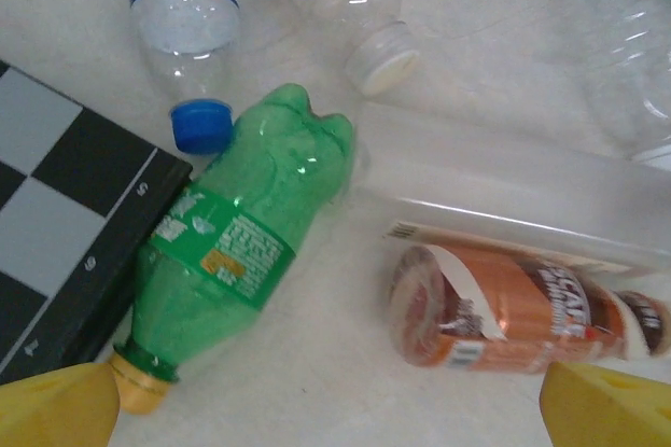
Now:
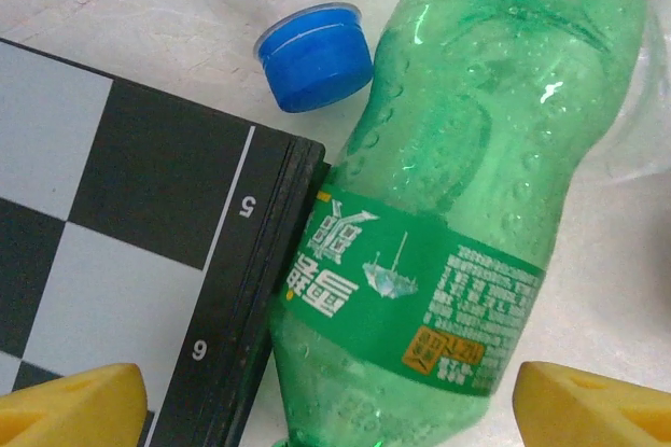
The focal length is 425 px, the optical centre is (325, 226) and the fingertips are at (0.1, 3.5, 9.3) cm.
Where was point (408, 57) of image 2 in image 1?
[246, 130]
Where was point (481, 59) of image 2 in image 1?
[279, 139]
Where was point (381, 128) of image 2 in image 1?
[223, 160]
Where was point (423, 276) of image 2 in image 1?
[219, 224]
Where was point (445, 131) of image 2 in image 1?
[254, 166]
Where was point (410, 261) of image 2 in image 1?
[215, 217]
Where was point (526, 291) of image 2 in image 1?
[273, 248]
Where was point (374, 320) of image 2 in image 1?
[191, 243]
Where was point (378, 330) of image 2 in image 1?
[191, 247]
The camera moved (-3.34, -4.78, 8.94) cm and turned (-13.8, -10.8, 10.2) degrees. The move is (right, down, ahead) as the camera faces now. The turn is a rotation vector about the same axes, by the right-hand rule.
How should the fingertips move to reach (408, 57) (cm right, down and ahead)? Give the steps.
In image 1: (246, 130)
Lens distortion: small
Without the rotation = (246, 130) rotated by (13.8, 10.8, -10.2) degrees = (298, 28)
Disparity in x = 298 - 408 = -110 px
Pixels from centre = 298 - 325 = -27 px
Depth = (focal length * move right - pixels from centre * move ahead) / disparity = (425 * (-3.34) - (-27) * 8.94) / (-110) = (-1419.5 - (-241.38)) / (-110) = -1178.12 / (-110) = 10.7 cm
Right of the camera = (x - centre x) * depth / focal length = (408 - 325) * 10.7 / 425 = 2.1 cm
Down from the camera = (y - centre y) * depth / focal length = (57 - 226) * 10.7 / 425 = -4.3 cm
Offset = (right, down, depth) - fingertips = (2.1, -4.3, 10.7) - (0.1, 3.5, 9.3) = (2.0, -7.8, 1.4) cm
Is that point where the fingertips would close? no
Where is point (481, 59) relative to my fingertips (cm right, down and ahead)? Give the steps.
In image 1: (279, 139)
Lens distortion: small
Without the rotation = (279, 139) rotated by (13.8, 10.8, -10.2) degrees = (333, 29)
Disparity in x = 333 - 481 = -148 px
Pixels from centre = 333 - 325 = 8 px
Depth = (focal length * move right - pixels from centre * move ahead) / disparity = (425 * (-3.34) - 8 * 8.94) / (-148) = (-1419.5 - 71.52) / (-148) = -1491.02 / (-148) = 10.1 cm
Right of the camera = (x - centre x) * depth / focal length = (481 - 325) * 10.1 / 425 = 3.7 cm
Down from the camera = (y - centre y) * depth / focal length = (59 - 226) * 10.1 / 425 = -4.0 cm
Offset = (right, down, depth) - fingertips = (3.7, -4.0, 10.1) - (0.1, 3.5, 9.3) = (3.6, -7.5, 0.8) cm
Is that point where the fingertips would close? no
